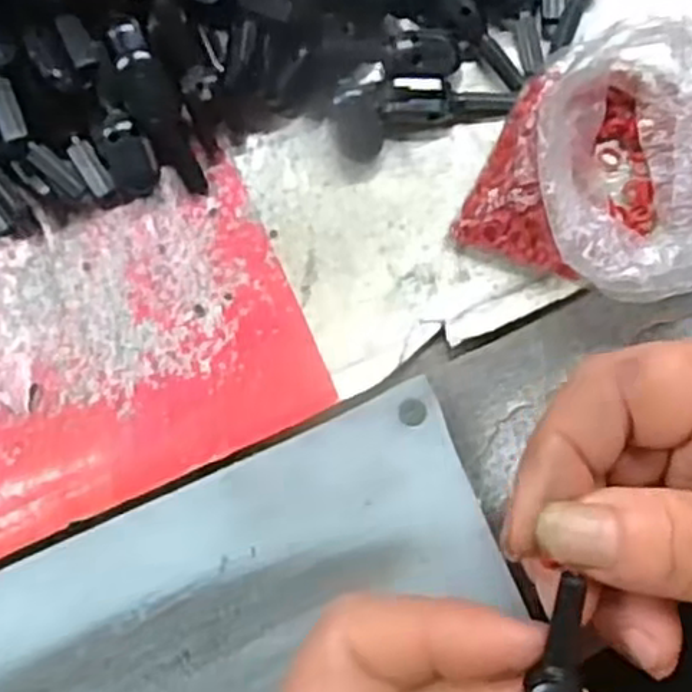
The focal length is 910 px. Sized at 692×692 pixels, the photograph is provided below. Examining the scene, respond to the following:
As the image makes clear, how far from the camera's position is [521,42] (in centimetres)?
27.3

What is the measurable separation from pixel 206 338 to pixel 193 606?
75 millimetres

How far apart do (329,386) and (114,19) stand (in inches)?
4.82

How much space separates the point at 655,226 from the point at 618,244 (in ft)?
0.092

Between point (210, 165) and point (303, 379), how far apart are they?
7.0 cm

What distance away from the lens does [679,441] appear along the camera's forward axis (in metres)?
0.191

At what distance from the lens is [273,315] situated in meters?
0.278

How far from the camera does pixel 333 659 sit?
0.640ft

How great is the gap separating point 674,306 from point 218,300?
139 mm

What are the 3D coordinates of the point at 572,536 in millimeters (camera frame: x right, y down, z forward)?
(46, 39, 185)

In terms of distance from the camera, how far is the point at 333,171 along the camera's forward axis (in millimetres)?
279

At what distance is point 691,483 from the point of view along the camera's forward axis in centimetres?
20.6

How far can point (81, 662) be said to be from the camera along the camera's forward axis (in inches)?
10.57

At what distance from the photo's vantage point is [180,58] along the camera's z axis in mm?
262

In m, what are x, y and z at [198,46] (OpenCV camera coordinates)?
(-0.041, -0.086, 0.266)

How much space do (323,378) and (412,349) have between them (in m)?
0.027

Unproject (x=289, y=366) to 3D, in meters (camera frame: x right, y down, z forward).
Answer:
(-0.016, 0.006, 0.275)

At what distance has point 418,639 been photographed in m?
0.194
